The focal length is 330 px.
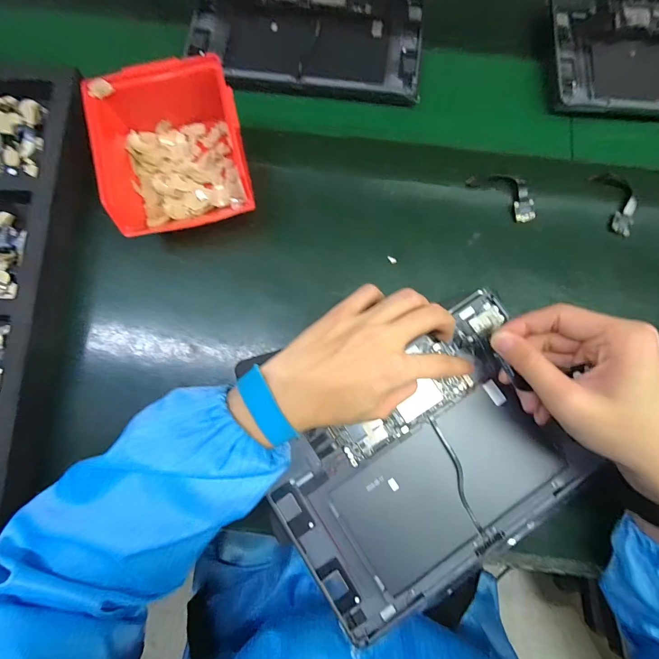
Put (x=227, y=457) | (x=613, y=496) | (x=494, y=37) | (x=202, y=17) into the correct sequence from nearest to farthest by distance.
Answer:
(x=227, y=457), (x=613, y=496), (x=202, y=17), (x=494, y=37)

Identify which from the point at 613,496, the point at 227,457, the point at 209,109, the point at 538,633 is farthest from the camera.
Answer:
the point at 538,633

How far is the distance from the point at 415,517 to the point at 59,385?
1.087 ft

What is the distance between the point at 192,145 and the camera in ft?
1.104

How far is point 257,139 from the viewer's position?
0.347m

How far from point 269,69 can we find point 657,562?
551mm

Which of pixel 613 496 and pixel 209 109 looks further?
pixel 209 109

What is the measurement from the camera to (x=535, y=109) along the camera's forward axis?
34.9 centimetres

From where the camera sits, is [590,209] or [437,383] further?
[590,209]

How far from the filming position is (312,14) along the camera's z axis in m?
0.372

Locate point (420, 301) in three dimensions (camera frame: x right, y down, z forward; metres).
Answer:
(0.070, -0.022, 0.253)

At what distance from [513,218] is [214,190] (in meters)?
0.304

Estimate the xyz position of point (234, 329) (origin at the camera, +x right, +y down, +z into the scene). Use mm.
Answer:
(-91, 0, 316)

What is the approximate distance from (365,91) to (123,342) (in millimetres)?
357

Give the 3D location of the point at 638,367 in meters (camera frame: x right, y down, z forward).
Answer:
(0.193, 0.023, 0.206)

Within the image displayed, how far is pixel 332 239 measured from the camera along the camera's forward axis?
0.342 meters

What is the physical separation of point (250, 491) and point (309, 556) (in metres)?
0.080

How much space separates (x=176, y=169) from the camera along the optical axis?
1.098ft

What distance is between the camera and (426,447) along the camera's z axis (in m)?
0.277

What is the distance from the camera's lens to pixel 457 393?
0.932ft

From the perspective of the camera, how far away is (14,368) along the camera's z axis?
0.278m

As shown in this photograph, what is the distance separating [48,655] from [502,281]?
436mm

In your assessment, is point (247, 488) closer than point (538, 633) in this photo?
Yes
